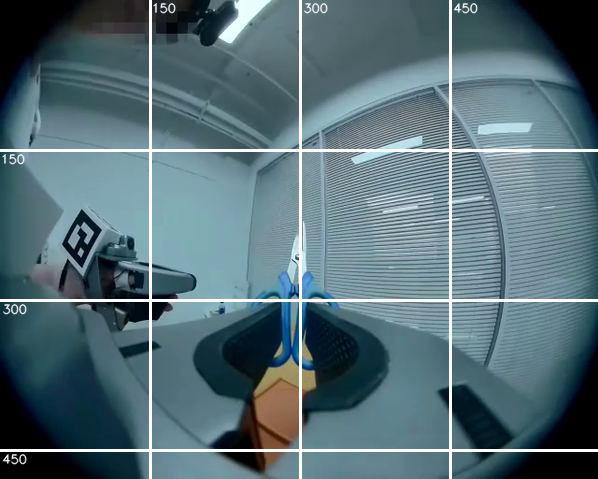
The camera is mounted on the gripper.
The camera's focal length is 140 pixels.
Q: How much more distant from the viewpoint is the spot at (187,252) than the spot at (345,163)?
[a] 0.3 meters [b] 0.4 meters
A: [b]
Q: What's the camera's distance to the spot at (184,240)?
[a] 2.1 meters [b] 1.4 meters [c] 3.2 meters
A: [b]
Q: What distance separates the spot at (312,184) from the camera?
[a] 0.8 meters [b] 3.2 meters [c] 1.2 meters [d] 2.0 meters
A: [c]
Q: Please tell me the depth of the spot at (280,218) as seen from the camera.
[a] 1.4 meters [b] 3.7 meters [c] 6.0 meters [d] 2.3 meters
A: [a]
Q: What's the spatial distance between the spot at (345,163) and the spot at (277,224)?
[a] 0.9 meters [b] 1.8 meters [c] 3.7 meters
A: [a]
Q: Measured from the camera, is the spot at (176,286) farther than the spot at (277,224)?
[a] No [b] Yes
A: [a]
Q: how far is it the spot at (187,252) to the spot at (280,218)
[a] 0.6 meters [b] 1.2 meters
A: [b]
